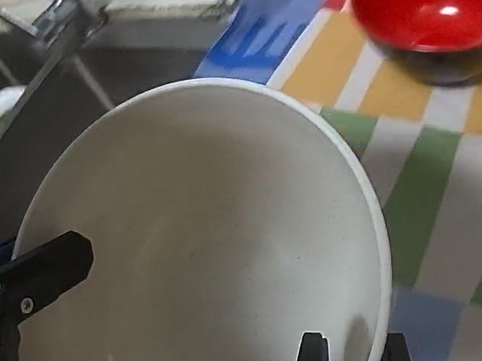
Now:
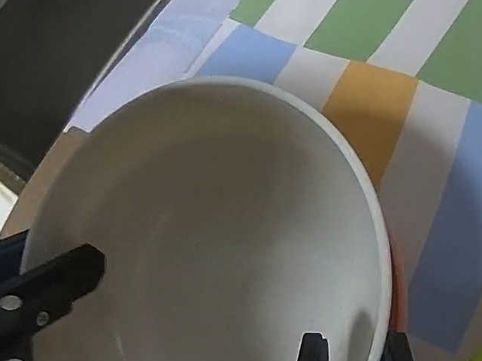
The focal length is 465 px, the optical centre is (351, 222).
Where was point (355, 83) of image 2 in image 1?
hidden
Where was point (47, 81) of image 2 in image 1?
hidden
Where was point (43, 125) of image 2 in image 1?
hidden
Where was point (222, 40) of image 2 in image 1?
hidden
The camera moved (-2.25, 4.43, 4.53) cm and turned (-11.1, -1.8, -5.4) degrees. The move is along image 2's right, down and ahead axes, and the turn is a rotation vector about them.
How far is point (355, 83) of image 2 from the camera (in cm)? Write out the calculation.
In image 1: hidden, so can't triangulate
Estimated depth ≈ 21.4 cm
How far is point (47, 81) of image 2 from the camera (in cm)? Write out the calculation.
In image 1: hidden, so can't triangulate
Estimated depth ≈ 46.0 cm
